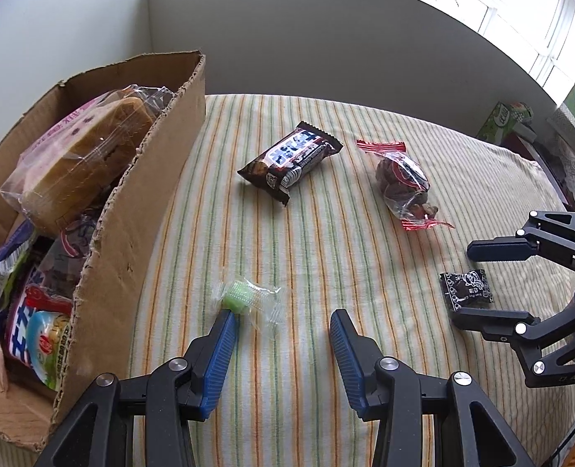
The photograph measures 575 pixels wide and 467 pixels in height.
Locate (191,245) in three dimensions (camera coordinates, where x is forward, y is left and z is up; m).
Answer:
(0.137, 0.054, -0.006)

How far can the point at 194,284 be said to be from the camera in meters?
0.124

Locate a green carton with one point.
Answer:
(500, 119)

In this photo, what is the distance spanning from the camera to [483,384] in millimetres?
106

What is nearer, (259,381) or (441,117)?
(259,381)

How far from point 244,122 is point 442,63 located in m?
0.712

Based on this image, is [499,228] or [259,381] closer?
[259,381]

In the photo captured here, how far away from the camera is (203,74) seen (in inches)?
5.98

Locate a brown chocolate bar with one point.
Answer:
[292,158]

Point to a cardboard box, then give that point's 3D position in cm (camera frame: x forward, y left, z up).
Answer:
[150,206], at (11.3, 6.7, 1.4)

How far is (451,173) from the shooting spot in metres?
0.216

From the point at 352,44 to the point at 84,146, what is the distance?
662mm

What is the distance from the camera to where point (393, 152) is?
0.172 metres

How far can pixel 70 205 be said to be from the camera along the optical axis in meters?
0.087

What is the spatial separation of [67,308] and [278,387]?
0.105 m

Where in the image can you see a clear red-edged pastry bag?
(404, 181)

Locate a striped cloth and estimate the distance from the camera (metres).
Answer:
(309, 244), 0.148 metres

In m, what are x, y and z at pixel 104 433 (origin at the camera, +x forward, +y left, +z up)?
(0.037, 0.048, -0.051)

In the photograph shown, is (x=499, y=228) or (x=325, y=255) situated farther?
(x=499, y=228)

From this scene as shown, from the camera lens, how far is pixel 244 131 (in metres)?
0.198

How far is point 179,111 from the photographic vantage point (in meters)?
0.123

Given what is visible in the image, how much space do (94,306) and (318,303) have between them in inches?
4.09
